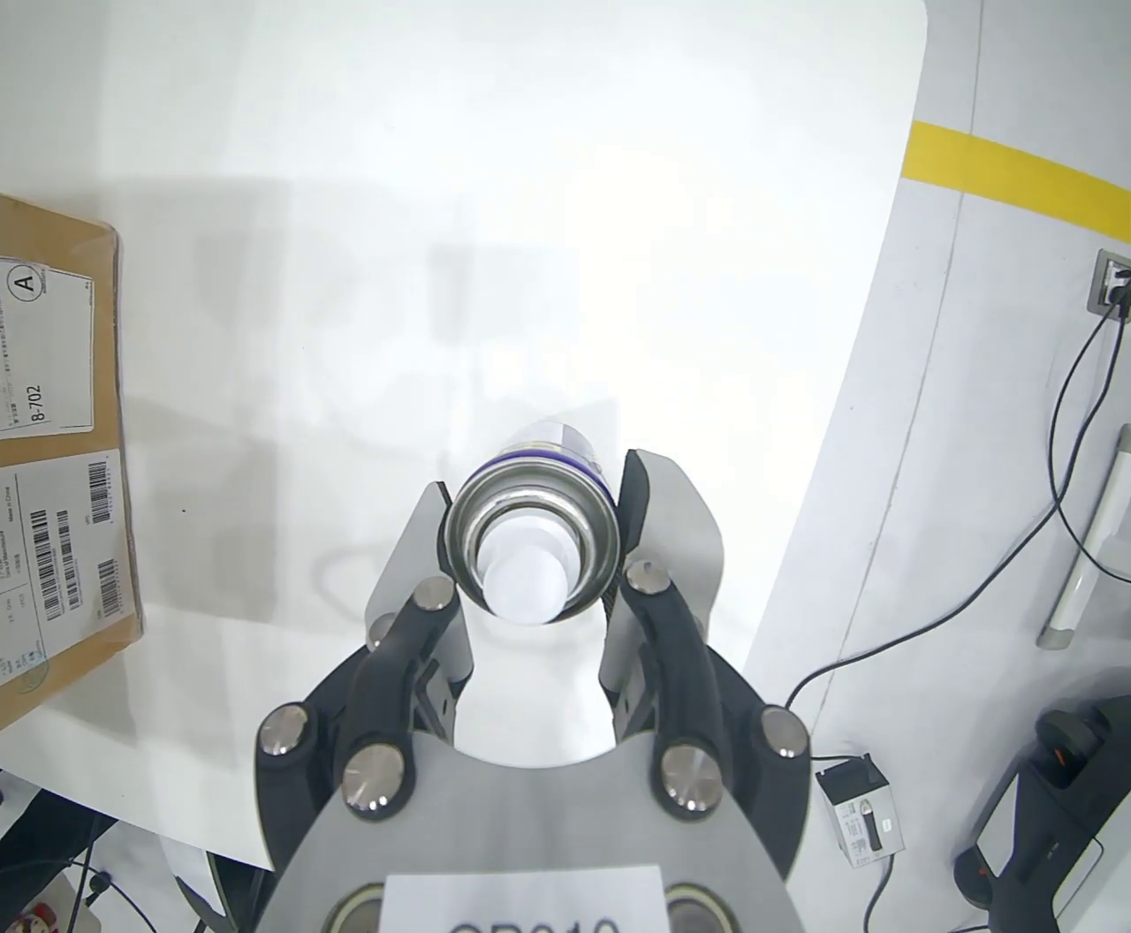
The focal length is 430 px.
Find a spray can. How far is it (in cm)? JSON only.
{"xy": [532, 539], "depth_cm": 8.9}
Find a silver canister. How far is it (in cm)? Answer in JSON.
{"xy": [548, 467], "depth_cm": 9.8}
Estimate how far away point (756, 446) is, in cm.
20.3
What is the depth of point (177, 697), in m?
0.262
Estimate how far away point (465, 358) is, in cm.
20.1
